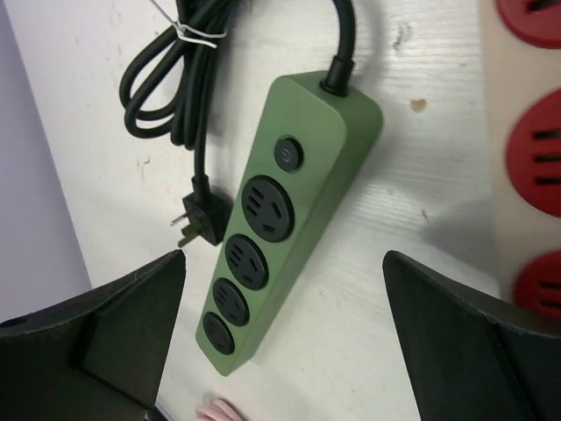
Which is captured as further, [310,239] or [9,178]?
[9,178]

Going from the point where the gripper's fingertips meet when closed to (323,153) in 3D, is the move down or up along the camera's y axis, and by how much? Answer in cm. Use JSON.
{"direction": "up", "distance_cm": 4.4}

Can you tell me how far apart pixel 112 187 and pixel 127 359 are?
34.6 cm

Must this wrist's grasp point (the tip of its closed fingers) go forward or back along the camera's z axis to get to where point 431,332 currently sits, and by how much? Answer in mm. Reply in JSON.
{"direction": "back", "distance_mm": 49}

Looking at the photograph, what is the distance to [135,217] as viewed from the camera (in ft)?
1.24

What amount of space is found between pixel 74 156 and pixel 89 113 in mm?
112

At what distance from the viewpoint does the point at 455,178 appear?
140mm

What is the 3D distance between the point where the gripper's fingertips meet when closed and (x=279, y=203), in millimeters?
31

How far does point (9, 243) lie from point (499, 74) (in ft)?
2.24

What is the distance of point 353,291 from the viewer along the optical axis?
19.7cm

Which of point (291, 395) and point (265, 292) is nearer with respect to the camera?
point (265, 292)

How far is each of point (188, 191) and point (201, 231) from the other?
0.171ft

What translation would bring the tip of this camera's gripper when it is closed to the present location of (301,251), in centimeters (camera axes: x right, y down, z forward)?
(0.9, 0.2, 4.1)

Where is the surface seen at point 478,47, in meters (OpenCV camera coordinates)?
(0.067, -0.059, 0.120)

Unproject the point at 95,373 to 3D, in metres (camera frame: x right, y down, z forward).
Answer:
(-0.045, 0.037, 0.081)

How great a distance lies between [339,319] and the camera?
21.2 centimetres

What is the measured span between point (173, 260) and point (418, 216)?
107 mm

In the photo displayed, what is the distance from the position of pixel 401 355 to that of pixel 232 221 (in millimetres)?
121

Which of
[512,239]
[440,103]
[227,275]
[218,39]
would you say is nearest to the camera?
[512,239]

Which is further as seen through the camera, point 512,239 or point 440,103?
point 440,103

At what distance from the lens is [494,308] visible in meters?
0.08

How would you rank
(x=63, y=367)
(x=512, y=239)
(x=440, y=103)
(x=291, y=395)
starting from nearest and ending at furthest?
(x=63, y=367), (x=512, y=239), (x=440, y=103), (x=291, y=395)

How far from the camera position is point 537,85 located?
90 mm

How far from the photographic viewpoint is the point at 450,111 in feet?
0.43

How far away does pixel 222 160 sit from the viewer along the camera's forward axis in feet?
0.79

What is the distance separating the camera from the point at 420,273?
111 mm

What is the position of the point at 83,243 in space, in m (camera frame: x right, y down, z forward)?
(-0.339, 0.045, 0.568)
